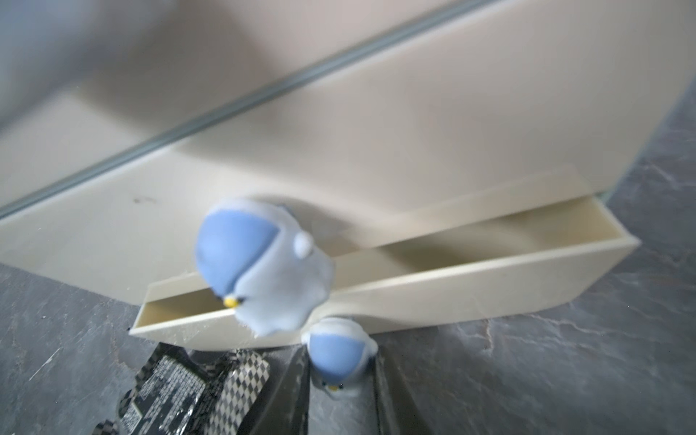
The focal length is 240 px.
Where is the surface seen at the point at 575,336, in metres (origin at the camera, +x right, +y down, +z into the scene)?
(0.091, 0.043, 0.094)

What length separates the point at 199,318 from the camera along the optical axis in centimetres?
9.4

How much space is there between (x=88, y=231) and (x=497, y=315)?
14.3cm

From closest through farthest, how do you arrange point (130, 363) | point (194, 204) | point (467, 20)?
point (467, 20) → point (194, 204) → point (130, 363)

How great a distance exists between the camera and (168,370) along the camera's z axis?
12.8cm

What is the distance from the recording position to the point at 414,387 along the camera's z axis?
0.102m

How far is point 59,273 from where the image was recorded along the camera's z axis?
87mm

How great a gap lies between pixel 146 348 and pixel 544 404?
22.0 cm

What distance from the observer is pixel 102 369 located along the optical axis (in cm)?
16.9

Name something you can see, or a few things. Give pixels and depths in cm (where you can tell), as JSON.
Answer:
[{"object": "counter", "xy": [526, 377], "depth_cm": 9.2}, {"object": "bottom drawer", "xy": [433, 290]}]

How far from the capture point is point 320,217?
0.222 feet

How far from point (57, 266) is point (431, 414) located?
146 mm

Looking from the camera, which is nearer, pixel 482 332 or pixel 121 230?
pixel 121 230

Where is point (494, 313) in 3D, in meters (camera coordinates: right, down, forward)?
(0.062, 0.036, 0.098)

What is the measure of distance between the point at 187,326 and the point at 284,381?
0.053 metres

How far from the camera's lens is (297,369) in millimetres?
79

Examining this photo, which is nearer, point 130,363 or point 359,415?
point 359,415

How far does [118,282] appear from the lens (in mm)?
94
